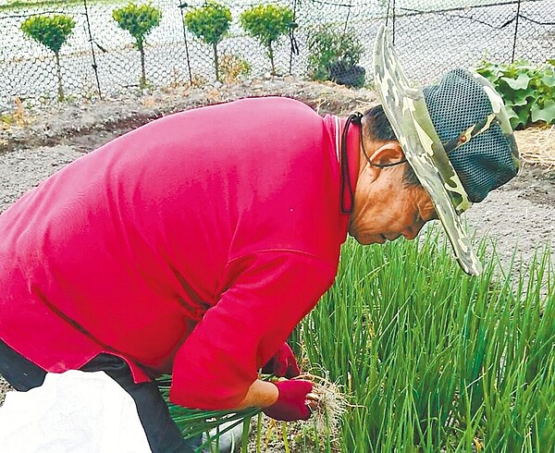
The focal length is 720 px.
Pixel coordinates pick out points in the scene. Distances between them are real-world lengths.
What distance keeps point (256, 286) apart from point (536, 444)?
0.67 m

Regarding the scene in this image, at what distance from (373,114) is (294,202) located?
0.63 ft

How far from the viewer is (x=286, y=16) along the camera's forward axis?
20.6 feet

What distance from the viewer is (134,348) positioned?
1257 mm

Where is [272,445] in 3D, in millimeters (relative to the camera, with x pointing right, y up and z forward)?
(-13, -551, 1821)

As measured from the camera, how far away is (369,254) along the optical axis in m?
2.05

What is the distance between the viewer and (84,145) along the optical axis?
4703mm

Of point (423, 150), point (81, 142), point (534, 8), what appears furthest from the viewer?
point (534, 8)

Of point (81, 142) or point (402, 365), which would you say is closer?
point (402, 365)

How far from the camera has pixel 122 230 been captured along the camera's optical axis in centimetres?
112

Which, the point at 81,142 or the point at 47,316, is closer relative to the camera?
the point at 47,316

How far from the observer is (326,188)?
3.49 ft

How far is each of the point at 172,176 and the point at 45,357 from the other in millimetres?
387

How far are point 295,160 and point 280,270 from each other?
162 mm

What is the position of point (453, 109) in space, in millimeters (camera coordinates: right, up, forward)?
(257, 170, 1053)

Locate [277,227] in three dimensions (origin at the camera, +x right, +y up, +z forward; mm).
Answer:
(1, -2, 1031)

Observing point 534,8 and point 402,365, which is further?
point 534,8

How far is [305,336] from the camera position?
180 cm

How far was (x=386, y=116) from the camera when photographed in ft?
3.51

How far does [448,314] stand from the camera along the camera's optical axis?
6.05 ft

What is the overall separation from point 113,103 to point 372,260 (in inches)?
152

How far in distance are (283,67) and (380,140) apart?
6537mm

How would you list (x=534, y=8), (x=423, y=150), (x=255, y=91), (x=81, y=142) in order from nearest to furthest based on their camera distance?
(x=423, y=150), (x=81, y=142), (x=255, y=91), (x=534, y=8)
